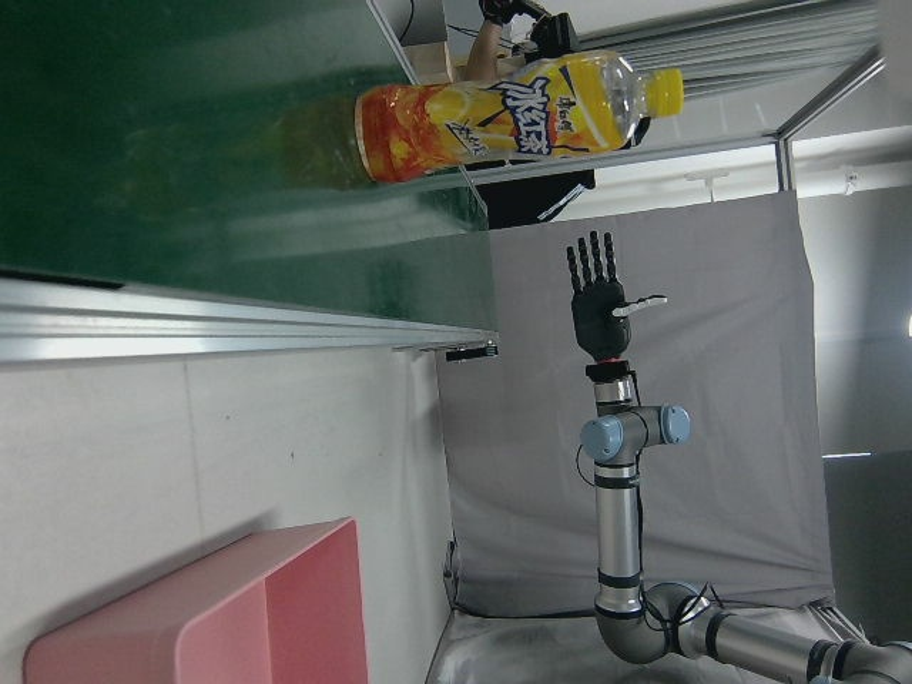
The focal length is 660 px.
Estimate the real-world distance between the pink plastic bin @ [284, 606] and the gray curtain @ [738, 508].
1296 mm
